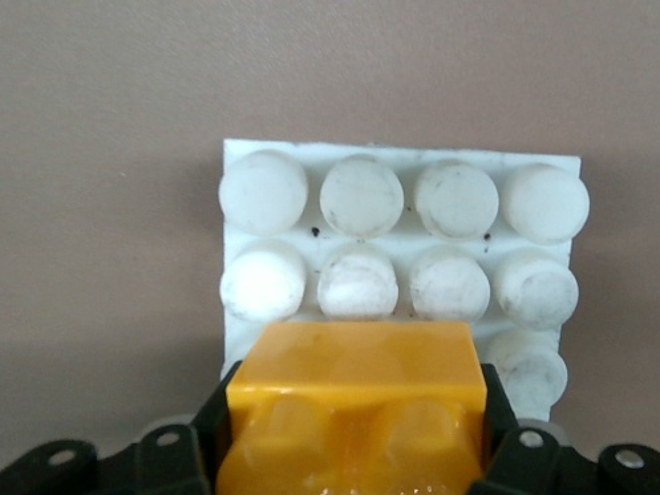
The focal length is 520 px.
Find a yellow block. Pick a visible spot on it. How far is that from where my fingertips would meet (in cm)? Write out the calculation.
Where the fingertips would meet: at (364, 385), depth ≈ 16.4 cm
Yellow block: at (368, 410), depth ≈ 12.4 cm
Ahead = object depth - fingertip depth = 12.4 - 16.4 = -4.0 cm
Right of the fingertips ≈ 0.3 cm
Down from the fingertips ≈ -0.9 cm
Total distance = √(ahead² + right² + down²) = √((-4.0)² + 0.3² + (-0.9)²) = 4.1 cm
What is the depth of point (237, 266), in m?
0.169
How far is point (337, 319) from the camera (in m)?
0.174
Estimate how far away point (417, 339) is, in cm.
15.2
